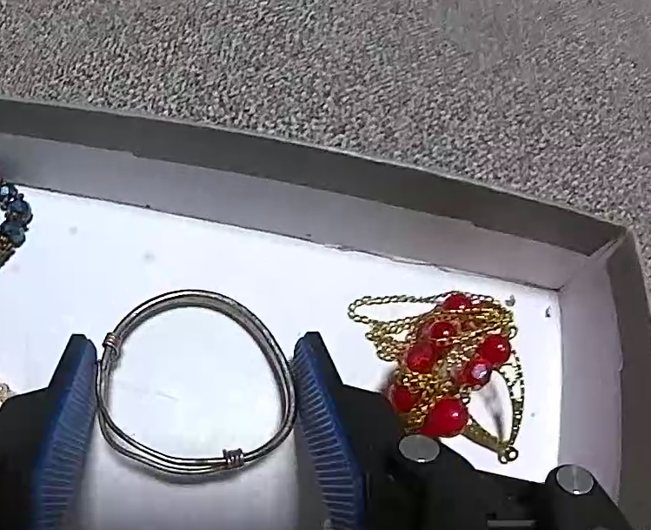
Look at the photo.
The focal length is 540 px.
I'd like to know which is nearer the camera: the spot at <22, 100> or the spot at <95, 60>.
the spot at <22, 100>

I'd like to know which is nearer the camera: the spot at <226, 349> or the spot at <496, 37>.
the spot at <226, 349>

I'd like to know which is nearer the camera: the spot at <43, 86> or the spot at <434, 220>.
the spot at <434, 220>

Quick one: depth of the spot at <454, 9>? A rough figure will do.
21 cm

